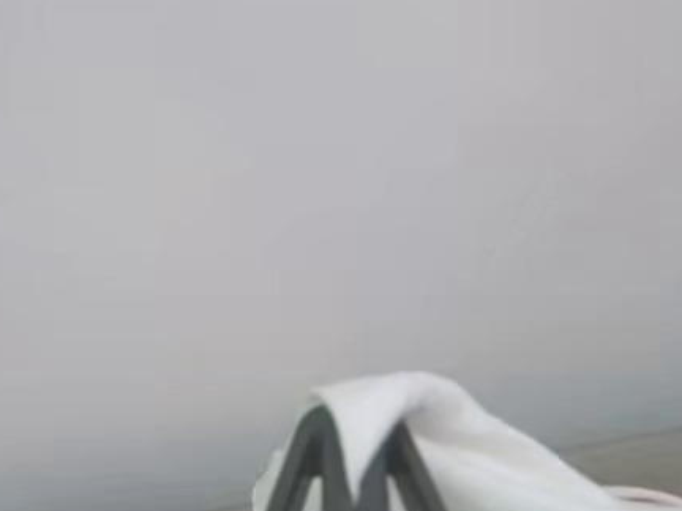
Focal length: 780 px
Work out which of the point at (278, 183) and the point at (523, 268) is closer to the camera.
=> point at (278, 183)
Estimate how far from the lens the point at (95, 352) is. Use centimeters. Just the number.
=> 54.6
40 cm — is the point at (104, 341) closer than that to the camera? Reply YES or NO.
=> NO
